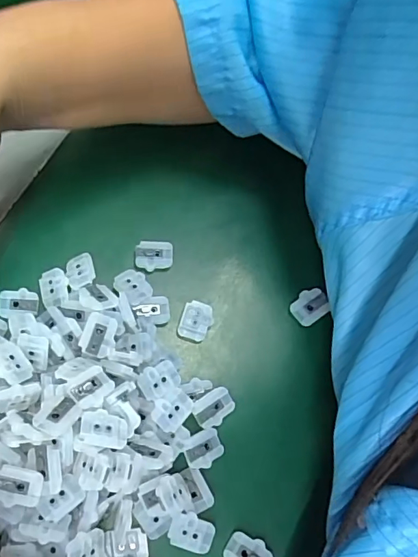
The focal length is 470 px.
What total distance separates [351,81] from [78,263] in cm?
15.3

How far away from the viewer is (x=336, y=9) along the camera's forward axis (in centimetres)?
25.0

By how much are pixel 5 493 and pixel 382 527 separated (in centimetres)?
14.8

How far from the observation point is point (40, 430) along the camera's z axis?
0.186m

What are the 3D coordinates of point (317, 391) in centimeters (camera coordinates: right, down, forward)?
(5.5, 6.4, 26.5)

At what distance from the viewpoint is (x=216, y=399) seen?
0.790ft

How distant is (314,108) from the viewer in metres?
0.267

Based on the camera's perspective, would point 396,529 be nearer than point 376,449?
Yes

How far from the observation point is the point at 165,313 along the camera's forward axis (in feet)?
0.866

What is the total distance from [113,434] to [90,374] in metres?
0.030

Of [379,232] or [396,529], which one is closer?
[396,529]

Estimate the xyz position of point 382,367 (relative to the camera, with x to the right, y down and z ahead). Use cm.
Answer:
(6.5, 3.8, 20.1)

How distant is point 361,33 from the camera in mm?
232

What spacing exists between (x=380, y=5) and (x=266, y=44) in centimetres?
5.3

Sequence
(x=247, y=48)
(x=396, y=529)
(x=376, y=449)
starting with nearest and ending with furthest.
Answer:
1. (x=396, y=529)
2. (x=376, y=449)
3. (x=247, y=48)

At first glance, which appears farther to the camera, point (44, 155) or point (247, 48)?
point (44, 155)

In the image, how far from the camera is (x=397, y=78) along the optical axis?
0.227 metres

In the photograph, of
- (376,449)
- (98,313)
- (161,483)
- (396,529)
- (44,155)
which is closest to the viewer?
(396,529)

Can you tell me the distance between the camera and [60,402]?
20.0 centimetres

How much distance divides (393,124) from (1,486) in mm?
228

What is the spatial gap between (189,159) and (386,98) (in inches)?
4.76

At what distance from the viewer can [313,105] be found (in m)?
0.267

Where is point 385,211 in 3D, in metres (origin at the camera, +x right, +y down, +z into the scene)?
(0.073, -0.026, 0.235)
